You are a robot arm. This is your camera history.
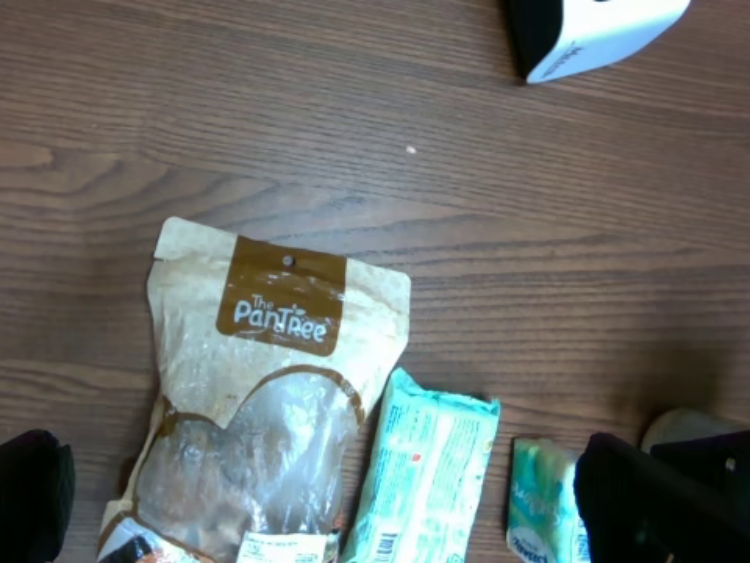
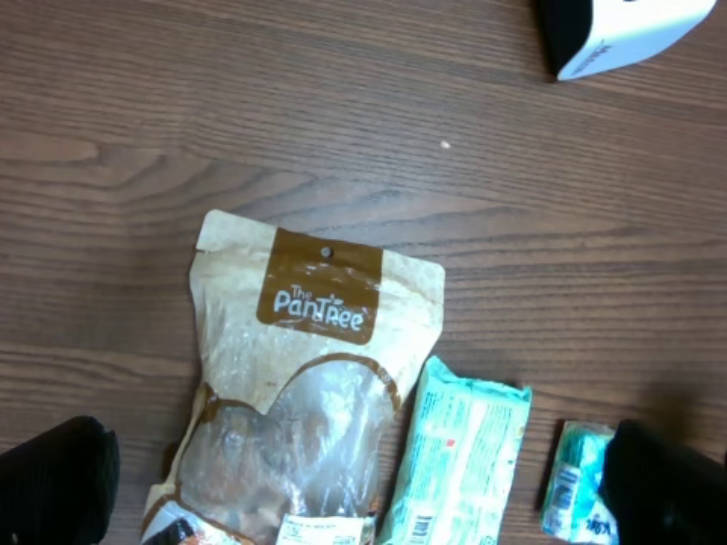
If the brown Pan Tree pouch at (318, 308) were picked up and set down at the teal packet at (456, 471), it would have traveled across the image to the right.
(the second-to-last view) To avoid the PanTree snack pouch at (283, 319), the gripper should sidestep right.
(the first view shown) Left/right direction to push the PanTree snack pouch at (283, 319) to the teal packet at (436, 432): right.
